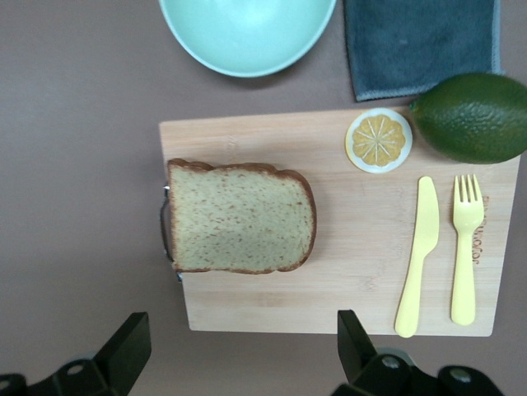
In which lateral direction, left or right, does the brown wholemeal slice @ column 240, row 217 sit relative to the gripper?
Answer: left
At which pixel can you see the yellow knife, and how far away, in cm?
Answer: column 417, row 256, 31.2 cm
